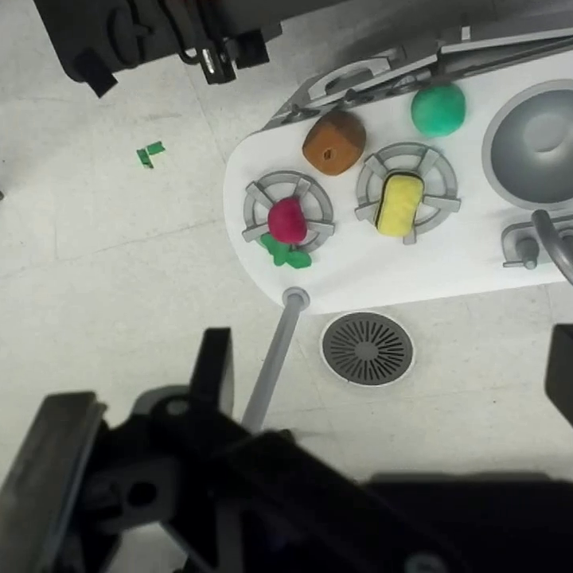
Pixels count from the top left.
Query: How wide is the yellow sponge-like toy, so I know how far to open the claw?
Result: around 0.051 m
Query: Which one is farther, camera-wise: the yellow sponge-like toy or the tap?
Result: the yellow sponge-like toy
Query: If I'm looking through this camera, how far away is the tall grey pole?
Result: around 0.836 m
